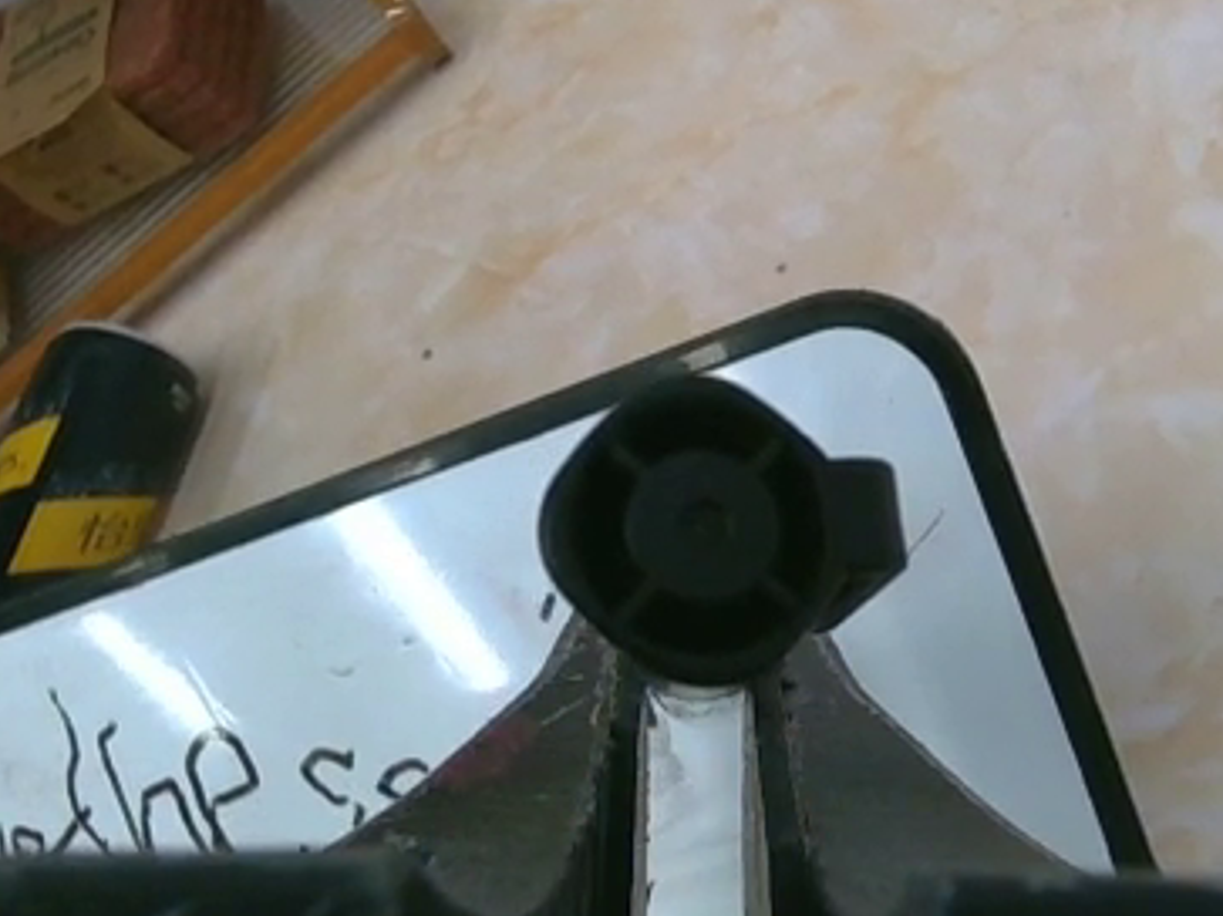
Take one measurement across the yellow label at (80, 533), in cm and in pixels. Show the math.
True size ≈ 4.6 cm
Edge pixels: (22, 538), (156, 527)
Size in the image = √((156 - 22)² + (538 - 527)²) = 134 px
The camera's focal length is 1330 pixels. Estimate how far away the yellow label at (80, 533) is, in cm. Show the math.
Distance from the camera = focal length · true size / size in the image = 1330 · 4.6 / 134 = 45.7 cm
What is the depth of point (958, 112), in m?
0.421
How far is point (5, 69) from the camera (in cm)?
57.2
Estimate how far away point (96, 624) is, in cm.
25.4
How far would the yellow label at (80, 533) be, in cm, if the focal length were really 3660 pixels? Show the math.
Distance from the camera = focal length · true size / size in the image = 3660 · 4.6 / 134 = 125.6 cm
